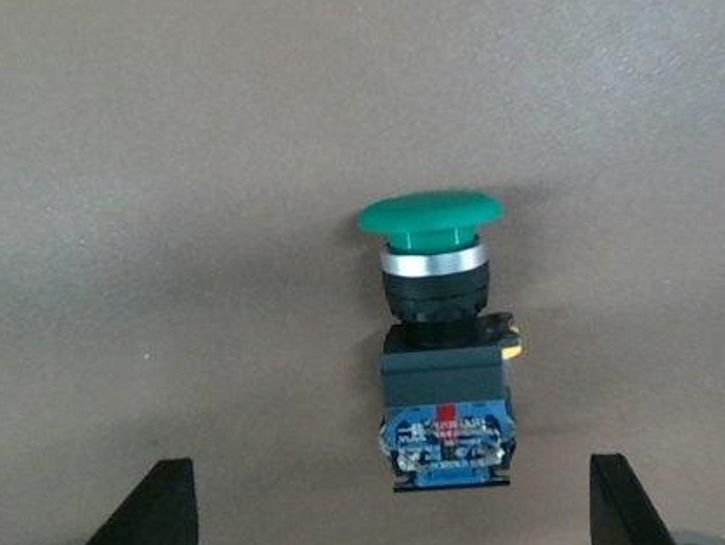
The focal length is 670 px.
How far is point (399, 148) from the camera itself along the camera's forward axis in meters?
0.20

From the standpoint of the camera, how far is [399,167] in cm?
19.8

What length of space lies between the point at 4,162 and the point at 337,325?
0.370 feet

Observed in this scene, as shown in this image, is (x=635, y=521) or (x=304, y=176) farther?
(x=304, y=176)

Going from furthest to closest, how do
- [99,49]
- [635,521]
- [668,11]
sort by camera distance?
[99,49] > [668,11] > [635,521]

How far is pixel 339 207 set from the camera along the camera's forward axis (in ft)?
0.66

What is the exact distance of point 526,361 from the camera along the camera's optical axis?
0.666ft

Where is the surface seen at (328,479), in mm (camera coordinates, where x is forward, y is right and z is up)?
(218, -10, -65)

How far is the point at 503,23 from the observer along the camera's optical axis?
186mm

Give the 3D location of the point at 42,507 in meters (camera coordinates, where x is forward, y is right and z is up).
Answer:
(0.233, -0.102, -0.075)

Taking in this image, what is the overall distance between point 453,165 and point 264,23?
6.9 cm

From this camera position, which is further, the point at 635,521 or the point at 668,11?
the point at 668,11

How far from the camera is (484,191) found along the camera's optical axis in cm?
19.6

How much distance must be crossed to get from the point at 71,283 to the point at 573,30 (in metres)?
0.17

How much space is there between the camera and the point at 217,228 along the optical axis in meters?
0.21

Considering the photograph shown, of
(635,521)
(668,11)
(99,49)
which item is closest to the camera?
(635,521)

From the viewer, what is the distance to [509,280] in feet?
0.65

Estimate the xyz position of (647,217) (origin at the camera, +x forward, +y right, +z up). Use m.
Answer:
(0.190, 0.084, 0.016)

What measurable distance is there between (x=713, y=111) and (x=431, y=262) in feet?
0.31

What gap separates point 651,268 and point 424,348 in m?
0.07

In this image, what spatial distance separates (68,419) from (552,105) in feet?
0.59

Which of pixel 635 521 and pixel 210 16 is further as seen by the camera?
pixel 210 16

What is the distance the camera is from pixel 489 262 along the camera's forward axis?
199 millimetres
